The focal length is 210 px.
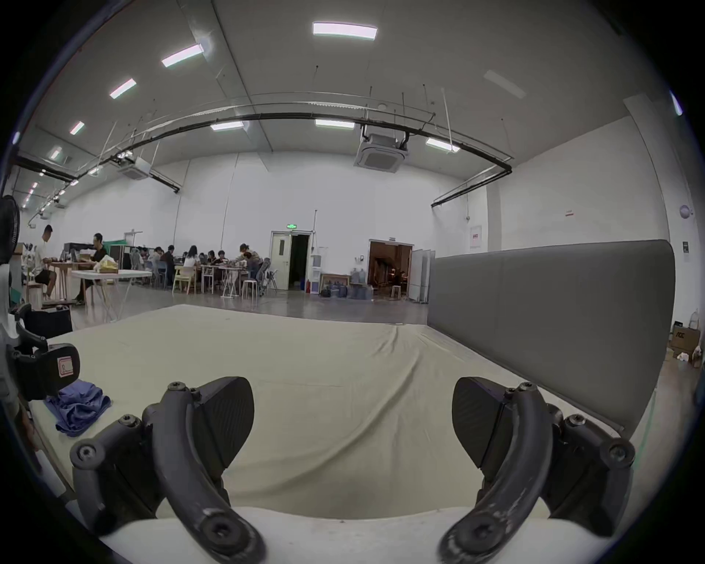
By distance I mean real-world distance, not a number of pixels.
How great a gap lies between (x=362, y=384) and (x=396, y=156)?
14.601ft

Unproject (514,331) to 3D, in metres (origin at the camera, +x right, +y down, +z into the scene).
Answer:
(0.653, 0.197, 0.661)

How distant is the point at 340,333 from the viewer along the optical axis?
3.828ft

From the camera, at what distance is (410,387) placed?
2.007ft

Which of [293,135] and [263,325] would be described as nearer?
[263,325]

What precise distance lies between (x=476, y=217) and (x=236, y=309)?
28.565 feet

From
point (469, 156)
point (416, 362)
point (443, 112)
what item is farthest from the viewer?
point (469, 156)

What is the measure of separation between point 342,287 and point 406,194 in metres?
4.368

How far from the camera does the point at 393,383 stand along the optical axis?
63.2 centimetres

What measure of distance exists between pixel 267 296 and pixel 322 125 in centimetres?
551.4

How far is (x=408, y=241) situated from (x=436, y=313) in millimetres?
6684

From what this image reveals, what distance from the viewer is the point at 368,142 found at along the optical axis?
11.466 ft

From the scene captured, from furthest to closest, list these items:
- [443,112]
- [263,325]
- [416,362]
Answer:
[443,112] > [263,325] > [416,362]

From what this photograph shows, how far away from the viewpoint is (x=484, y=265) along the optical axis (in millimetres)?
893

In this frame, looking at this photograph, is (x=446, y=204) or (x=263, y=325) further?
(x=446, y=204)

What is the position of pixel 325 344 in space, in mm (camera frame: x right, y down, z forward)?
(-129, 300, 973)

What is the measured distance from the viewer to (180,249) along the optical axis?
6406mm

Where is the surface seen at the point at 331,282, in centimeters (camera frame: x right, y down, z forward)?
(-70.6, 2.0, 693.5)

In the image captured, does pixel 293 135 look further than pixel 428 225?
No

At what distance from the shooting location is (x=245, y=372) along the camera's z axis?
23.46 inches

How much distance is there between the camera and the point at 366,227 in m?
7.387

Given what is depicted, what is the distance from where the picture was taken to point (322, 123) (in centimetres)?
498.7

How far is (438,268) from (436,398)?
101.5 centimetres
